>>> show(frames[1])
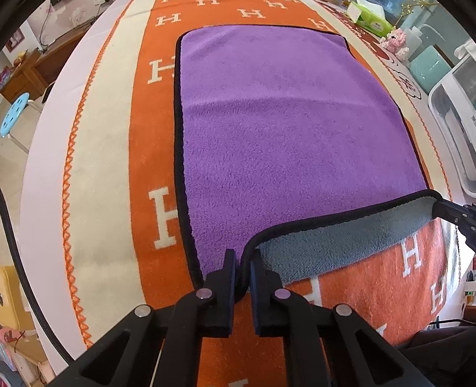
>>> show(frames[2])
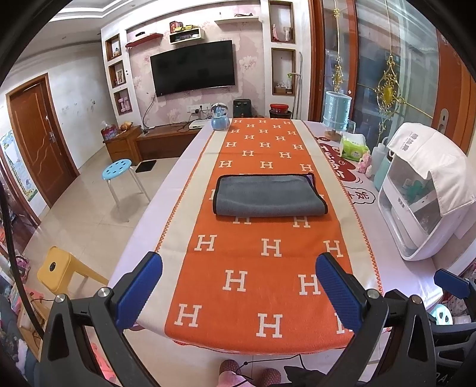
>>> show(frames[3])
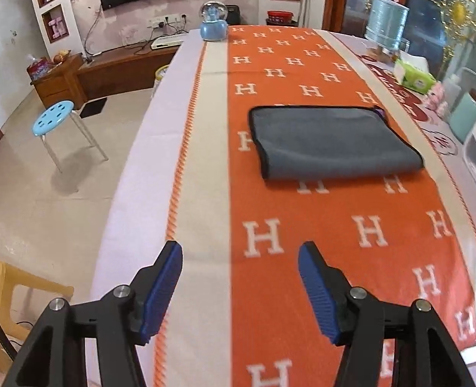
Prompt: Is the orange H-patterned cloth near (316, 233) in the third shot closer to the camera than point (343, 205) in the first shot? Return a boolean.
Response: false

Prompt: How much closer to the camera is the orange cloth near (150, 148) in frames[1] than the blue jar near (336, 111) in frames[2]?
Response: 21.9 in

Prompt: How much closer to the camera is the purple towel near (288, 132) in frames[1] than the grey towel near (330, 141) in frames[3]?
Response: 7.7 in

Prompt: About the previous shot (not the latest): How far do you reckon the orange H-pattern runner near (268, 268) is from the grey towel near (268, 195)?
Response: about 8.5 in

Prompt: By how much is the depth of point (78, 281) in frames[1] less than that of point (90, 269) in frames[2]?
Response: 28.6 in

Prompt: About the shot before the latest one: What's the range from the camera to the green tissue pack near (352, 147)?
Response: about 25.2 in

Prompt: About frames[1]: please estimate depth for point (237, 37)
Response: about 8.2 in

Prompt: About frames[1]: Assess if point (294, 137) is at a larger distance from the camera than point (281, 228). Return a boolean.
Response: true

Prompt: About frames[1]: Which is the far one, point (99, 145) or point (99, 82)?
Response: point (99, 82)

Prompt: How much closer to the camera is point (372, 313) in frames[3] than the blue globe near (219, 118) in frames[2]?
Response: 33.7 in

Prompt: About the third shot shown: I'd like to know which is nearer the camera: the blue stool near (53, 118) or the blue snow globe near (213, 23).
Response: the blue snow globe

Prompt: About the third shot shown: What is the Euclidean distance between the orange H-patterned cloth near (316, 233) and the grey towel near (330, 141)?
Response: about 6.5 in

